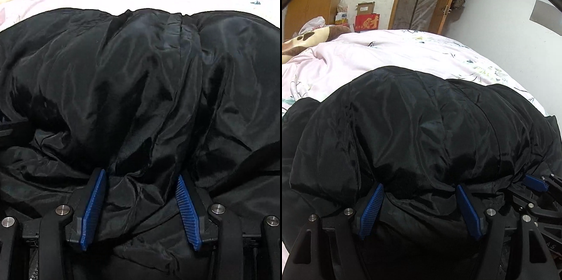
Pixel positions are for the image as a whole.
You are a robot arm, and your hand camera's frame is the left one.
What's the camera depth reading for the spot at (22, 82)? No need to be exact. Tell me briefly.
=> Approximately 0.12 metres.
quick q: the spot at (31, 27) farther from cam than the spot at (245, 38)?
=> Yep.
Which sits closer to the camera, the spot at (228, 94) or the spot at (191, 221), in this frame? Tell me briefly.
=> Going with the spot at (191, 221).
